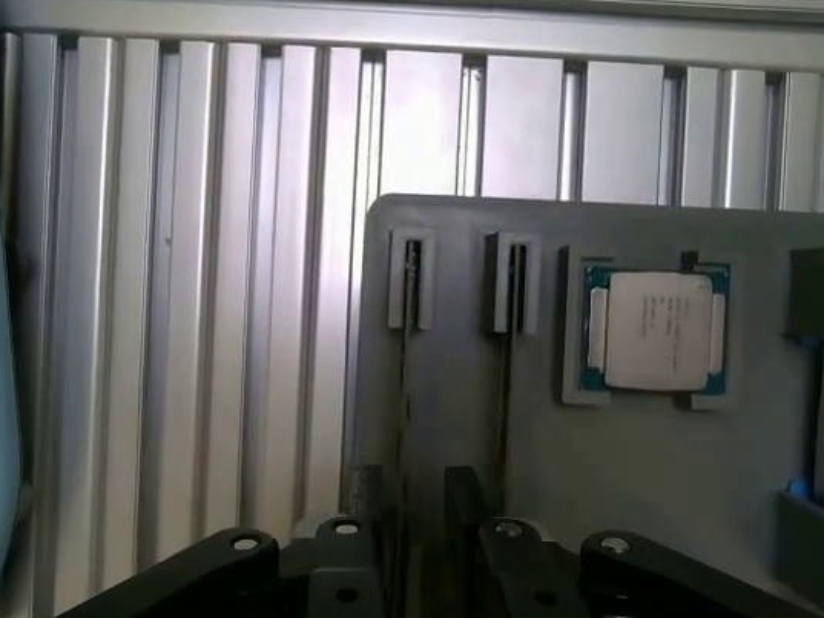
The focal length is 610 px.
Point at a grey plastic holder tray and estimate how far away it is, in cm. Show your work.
Position in the image: (692, 476)
Opposite edges: (360, 360), (812, 401)
Apparent span = sqrt((812 - 360)**2 + (401 - 360)**2) = 454 px
Actual span ~ 17.3 cm
Depth = focal length * actual span / apparent span = 610 * 17.3 / 454 = 23.2 cm
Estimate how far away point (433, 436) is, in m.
0.23
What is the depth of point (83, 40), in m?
0.23
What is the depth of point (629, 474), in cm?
22.8
